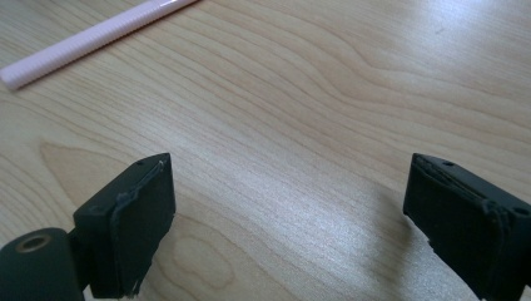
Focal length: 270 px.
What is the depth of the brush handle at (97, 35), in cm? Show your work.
Real size: about 1.1 cm
Endpoints: (93, 27), (102, 46)
Apparent size = sqrt((102 - 93)^2 + (46 - 27)^2) = 21 px
Depth = focal length * real size / apparent size = 270 * 1.1 / 21 = 14.1 cm
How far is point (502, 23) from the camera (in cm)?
15.5
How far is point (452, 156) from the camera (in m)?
0.115
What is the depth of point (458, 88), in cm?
13.3
